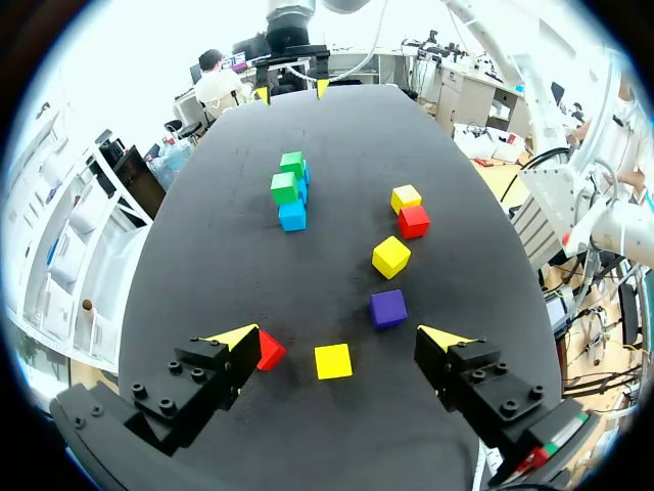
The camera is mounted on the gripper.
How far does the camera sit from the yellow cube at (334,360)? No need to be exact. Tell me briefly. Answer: The yellow cube at (334,360) appears at a camera distance of 17 cm.
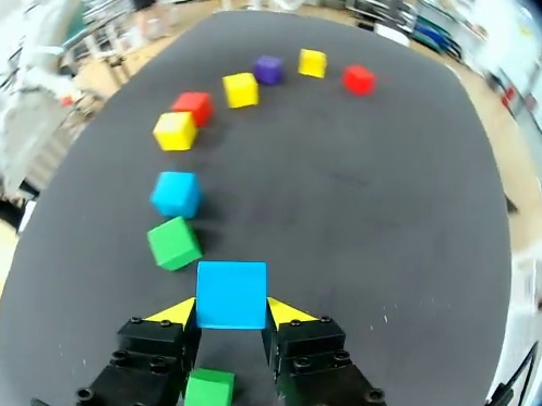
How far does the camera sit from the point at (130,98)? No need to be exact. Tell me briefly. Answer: The point at (130,98) appears at a camera distance of 28 cm.
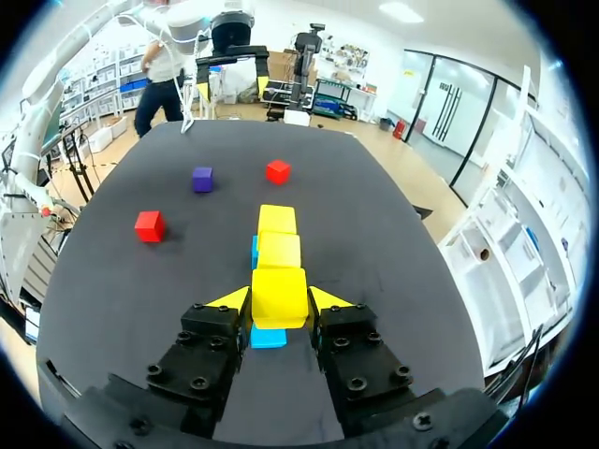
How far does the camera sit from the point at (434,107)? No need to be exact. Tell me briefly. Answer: The point at (434,107) appears at a camera distance of 267 cm.
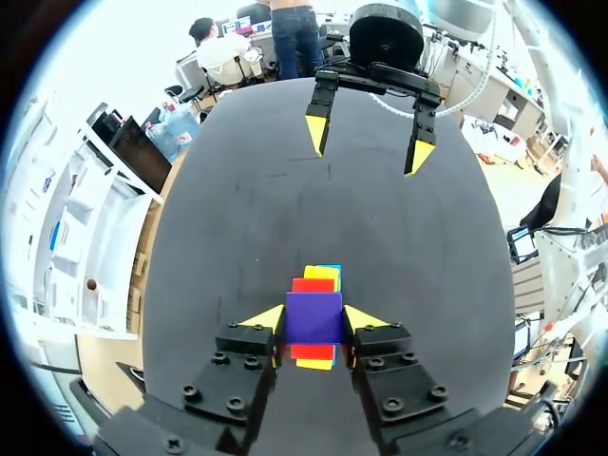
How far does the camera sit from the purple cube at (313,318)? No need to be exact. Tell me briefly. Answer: The purple cube at (313,318) appears at a camera distance of 10 cm.
